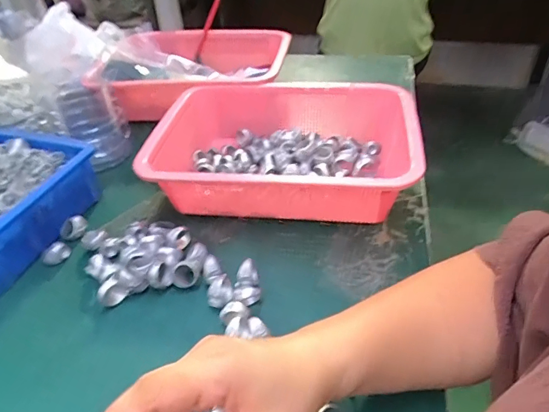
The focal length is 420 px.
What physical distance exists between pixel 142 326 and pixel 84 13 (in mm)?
1771

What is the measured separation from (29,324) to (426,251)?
1.298 ft

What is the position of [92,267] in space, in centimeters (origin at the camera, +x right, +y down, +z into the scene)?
(-18.4, 6.2, 42.7)

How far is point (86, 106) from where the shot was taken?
0.596 meters

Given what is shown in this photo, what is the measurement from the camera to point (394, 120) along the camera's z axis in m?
0.544

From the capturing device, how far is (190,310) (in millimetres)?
394

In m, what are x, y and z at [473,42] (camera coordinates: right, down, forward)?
(0.901, -0.742, 1.914)

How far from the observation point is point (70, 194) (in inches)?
19.45

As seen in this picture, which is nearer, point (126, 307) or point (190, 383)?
point (190, 383)

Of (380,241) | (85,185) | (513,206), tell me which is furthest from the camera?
(513,206)

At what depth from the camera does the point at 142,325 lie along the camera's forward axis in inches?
15.12

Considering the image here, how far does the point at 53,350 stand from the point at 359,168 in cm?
37.4

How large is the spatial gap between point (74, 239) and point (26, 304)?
0.086 metres

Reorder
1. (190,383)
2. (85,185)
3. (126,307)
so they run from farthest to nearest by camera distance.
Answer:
(85,185) > (126,307) > (190,383)

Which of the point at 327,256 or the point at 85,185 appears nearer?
the point at 327,256

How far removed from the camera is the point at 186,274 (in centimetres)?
41.4

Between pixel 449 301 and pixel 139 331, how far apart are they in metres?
0.262

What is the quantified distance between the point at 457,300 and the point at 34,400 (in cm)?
33.2

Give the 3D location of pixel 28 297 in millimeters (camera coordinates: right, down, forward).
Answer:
(-247, 92, 424)

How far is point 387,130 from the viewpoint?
0.553 meters

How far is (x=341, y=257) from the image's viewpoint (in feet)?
1.438

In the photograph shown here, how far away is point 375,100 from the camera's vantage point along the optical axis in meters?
0.532

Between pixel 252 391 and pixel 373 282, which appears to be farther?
pixel 373 282
